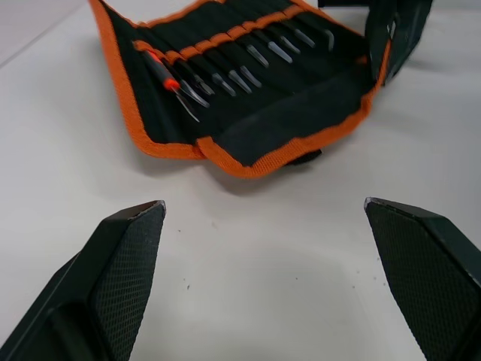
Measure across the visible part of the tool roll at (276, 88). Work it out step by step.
Real span ≈ 17.3 cm
Endpoints: (116, 88), (379, 88)
Span in pixels = 379 − 116 = 263 px
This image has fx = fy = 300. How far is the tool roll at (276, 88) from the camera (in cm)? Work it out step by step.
Depth = focal length × real span / span in pixels = 300 × 17.3 / 263 = 19.7 cm
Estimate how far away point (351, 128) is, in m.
0.184
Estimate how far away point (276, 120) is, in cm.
18.8
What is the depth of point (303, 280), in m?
0.130
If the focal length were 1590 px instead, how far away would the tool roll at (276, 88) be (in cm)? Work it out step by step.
Depth = focal length × real span / span in pixels = 1590 × 17.3 / 263 = 104.6 cm
